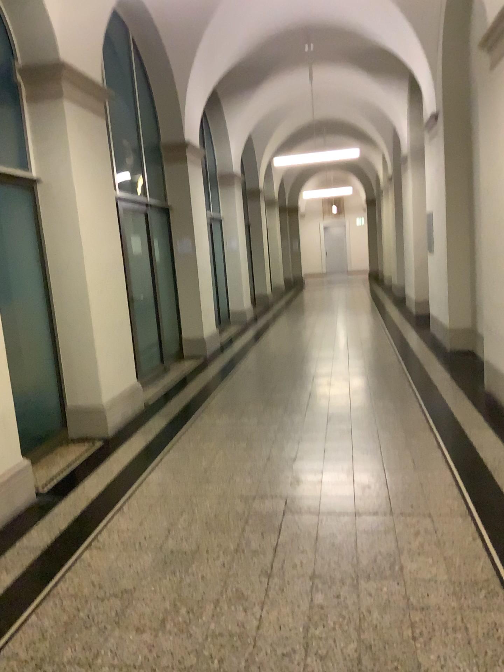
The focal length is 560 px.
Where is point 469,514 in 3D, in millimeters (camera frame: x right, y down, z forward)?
(1165, 989, 2969)

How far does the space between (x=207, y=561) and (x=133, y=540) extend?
0.49 metres

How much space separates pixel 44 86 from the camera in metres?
4.44

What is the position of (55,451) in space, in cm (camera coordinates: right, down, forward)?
(-156, 98, 445)

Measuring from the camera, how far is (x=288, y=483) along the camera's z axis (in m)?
3.55

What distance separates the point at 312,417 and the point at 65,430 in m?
2.12

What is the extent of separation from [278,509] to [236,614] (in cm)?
93

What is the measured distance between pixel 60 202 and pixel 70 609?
321cm

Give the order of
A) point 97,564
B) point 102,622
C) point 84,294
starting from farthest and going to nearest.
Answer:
1. point 84,294
2. point 97,564
3. point 102,622

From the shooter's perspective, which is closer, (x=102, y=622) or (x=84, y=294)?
(x=102, y=622)

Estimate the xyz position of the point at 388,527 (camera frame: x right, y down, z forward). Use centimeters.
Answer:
(72, 104, 291)

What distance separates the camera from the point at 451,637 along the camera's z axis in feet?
6.87

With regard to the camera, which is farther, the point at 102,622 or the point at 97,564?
the point at 97,564

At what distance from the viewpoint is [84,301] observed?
4.71 m

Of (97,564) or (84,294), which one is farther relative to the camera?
(84,294)

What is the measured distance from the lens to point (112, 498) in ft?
11.6

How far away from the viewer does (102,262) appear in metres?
4.95

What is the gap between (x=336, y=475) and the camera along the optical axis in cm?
361

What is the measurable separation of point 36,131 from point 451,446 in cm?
399

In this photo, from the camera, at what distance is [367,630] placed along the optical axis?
2.17 meters

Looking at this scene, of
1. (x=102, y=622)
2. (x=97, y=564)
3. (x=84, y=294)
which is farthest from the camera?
(x=84, y=294)

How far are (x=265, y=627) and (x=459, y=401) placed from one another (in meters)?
3.06

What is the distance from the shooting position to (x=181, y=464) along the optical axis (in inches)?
157
